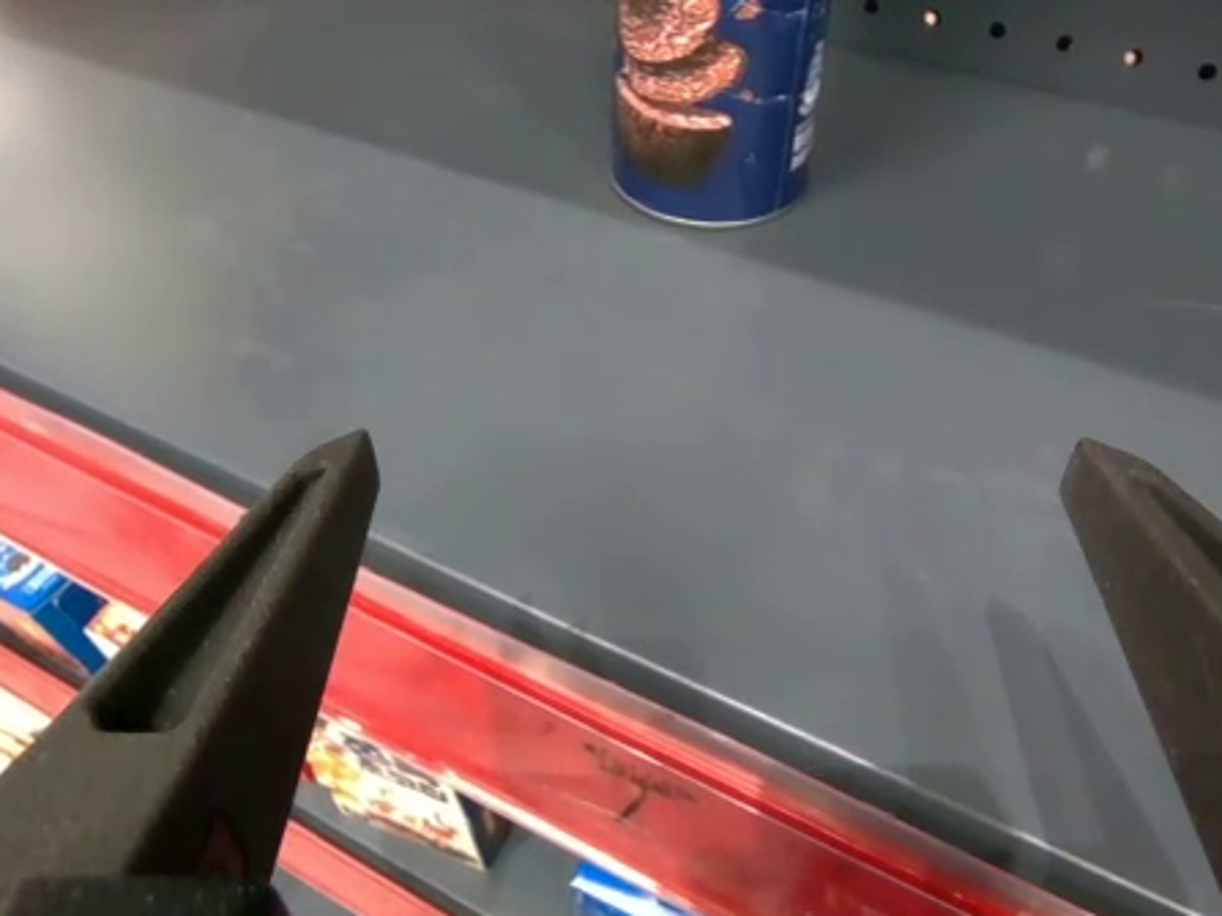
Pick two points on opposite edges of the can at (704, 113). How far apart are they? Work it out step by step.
True span ≈ 5.8 cm
Opposite edges: (613, 113), (813, 113)
Span in the image = 813 - 613 = 200 px
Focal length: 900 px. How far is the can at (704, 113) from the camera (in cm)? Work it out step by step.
Depth = focal length × true span / span in the image = 900 × 5.8 / 200 = 26.1 cm
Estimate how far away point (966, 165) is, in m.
0.29
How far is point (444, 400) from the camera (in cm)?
22.6
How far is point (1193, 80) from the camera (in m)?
0.32
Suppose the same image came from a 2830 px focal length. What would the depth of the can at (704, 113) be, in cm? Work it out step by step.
Depth = focal length × true span / span in the image = 2830 × 5.8 / 200 = 82.1 cm
